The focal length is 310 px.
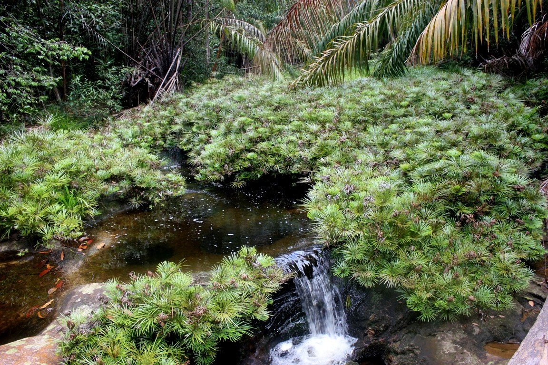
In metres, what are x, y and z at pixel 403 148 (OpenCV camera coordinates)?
(1.88, -0.50, 4.50)

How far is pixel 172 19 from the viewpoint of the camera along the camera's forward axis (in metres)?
8.99

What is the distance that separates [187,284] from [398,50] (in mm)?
6812

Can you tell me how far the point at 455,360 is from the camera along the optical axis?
8.02ft

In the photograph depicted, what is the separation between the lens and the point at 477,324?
2643 mm

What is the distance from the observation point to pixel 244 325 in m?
2.50

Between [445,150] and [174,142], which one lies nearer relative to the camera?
[445,150]

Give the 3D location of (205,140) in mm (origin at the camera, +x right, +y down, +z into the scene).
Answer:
(-1366, -827, 6156)

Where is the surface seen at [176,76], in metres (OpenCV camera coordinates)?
(-2.93, -3.17, 9.28)

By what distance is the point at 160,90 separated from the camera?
882cm

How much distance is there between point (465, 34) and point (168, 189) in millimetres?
4246

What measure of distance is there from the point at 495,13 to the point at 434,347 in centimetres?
314

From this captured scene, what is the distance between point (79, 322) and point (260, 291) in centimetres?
132

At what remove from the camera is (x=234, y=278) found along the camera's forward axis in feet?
8.37

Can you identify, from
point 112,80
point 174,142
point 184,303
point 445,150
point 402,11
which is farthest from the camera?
point 112,80

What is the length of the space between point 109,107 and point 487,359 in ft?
29.5

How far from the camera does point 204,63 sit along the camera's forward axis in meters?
11.5

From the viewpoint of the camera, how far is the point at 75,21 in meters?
7.26

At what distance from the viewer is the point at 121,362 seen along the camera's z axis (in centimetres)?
201

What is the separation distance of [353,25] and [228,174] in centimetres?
362

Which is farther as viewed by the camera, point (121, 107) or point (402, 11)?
point (121, 107)

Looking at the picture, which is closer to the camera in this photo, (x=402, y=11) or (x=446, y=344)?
(x=446, y=344)

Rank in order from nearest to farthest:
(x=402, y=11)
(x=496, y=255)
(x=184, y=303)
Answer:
1. (x=184, y=303)
2. (x=496, y=255)
3. (x=402, y=11)
